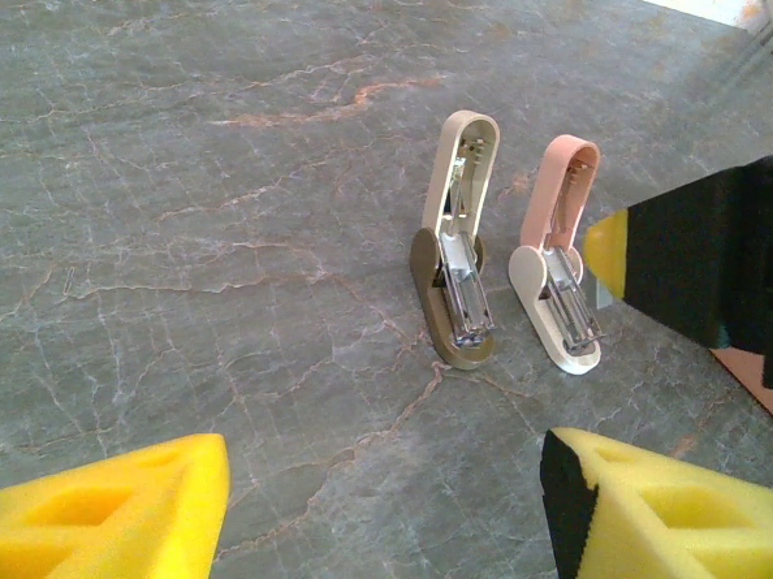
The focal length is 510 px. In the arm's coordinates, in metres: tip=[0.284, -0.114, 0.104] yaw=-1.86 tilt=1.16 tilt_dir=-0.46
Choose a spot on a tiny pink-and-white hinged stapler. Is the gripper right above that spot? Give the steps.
Tiny pink-and-white hinged stapler: pixel (544, 267)
Spot straight below the gripper: (281, 549)
Error right in the image ≈ 0.107 m
Error up in the image ≈ 0.123 m
Image right, in the arm's axes = (cos(yaw), sin(yaw)) = (cos(-1.86), sin(-1.86)) = (-0.285, -0.958)
Image up, in the arm's axes = (-sin(yaw), cos(yaw)) = (0.958, -0.285)
Move = error right × image right + error up × image up = 0.107 × (-0.285, -0.958) + 0.123 × (0.958, -0.285) = (0.087, -0.138) m
New position = tip + move = (0.284, -0.114) + (0.087, -0.138) = (0.371, -0.252) m
Distance to move = √(0.087² + (-0.138)²) = 0.163 m
Lined up (within 0.02 m)? 0.163 ≥ 0.02, so no
